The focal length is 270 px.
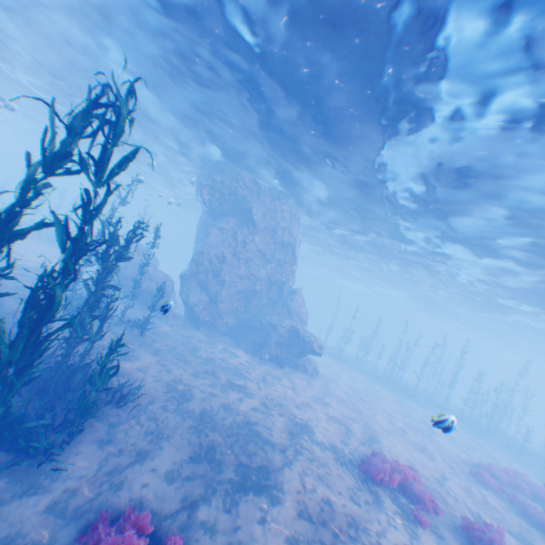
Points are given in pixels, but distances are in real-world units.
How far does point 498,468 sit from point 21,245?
36.6 m

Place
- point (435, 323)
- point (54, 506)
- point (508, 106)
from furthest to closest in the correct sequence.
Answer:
1. point (435, 323)
2. point (508, 106)
3. point (54, 506)

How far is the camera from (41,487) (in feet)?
19.0

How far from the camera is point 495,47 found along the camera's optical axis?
7.07 metres

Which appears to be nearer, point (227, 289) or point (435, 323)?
point (227, 289)

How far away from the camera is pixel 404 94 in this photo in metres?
9.45

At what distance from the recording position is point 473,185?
12.4m

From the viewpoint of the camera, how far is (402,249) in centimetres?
2445

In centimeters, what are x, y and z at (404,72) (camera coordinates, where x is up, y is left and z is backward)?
(639, -424, -872)

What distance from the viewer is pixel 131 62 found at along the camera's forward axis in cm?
1430

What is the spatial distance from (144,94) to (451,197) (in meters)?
18.8

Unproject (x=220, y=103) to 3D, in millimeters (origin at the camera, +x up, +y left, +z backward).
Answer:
(8985, 2738, -14484)

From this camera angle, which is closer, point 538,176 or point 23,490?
point 23,490

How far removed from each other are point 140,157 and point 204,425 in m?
31.0

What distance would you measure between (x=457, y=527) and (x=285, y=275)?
17.1 metres

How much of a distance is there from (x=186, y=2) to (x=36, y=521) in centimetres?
1496

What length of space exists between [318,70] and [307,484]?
13686 mm

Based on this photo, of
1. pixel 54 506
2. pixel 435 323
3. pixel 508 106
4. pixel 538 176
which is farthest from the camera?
pixel 435 323

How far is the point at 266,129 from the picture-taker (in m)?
15.1

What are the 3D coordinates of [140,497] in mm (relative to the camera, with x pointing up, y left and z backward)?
(-5043, 2965, -6102)

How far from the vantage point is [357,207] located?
65.1ft

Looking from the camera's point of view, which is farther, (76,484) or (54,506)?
(76,484)

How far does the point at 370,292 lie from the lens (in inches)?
2255
